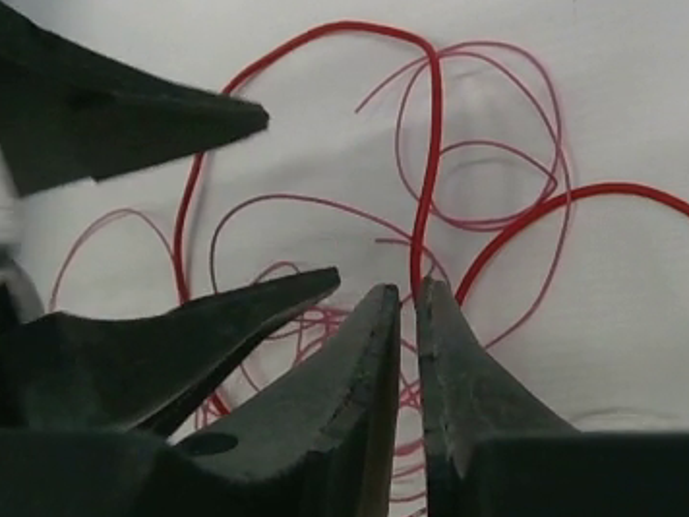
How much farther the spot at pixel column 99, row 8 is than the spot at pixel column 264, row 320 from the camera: 16.7cm.
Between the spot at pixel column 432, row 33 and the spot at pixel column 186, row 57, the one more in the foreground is the spot at pixel column 432, row 33.
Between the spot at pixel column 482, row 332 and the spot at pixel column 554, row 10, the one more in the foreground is the spot at pixel column 482, row 332.
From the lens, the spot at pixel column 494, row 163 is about 24.6cm away.
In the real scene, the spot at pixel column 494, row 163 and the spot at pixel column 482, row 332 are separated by 14.3cm, point to point.
